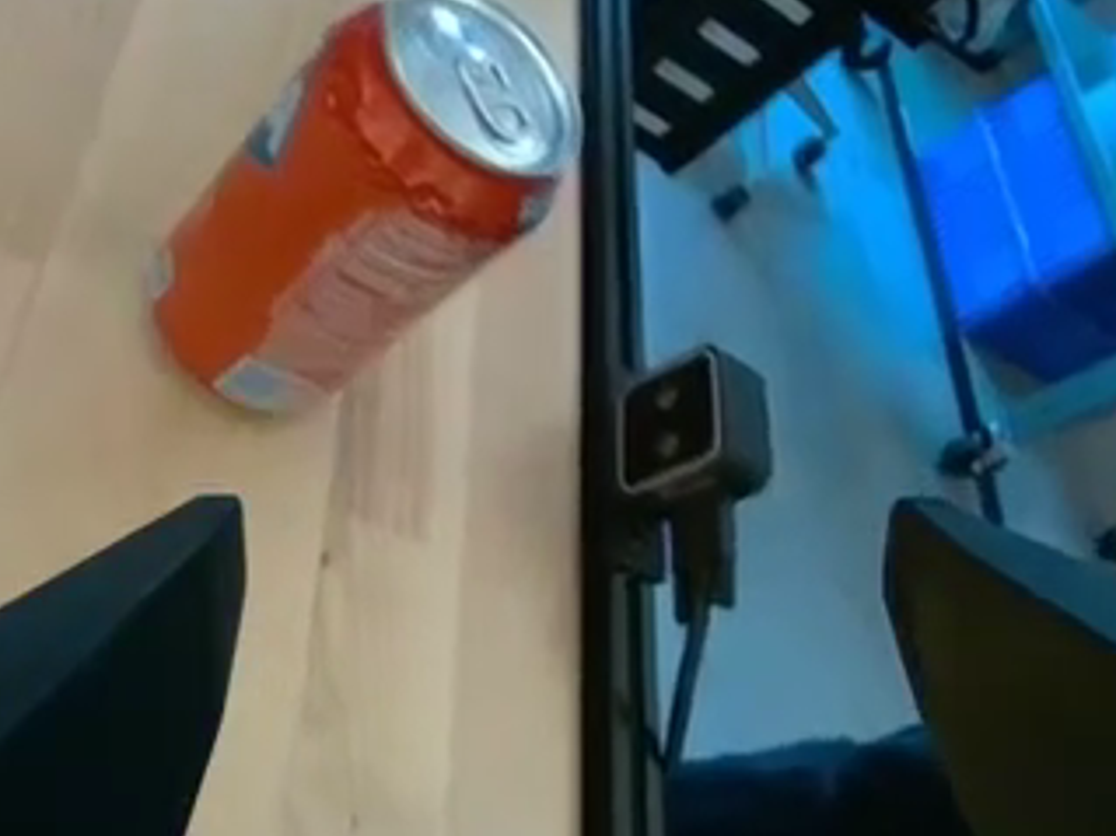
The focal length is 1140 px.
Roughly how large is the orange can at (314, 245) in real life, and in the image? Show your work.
Actual size ≈ 12.7 cm
Opposite edges: (189, 371), (528, 32)
Size in the image = √((528 - 189)² + (371 - 32)²) = 479 px
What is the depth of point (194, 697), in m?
0.09
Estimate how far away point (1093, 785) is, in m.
0.08
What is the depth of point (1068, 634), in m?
0.08
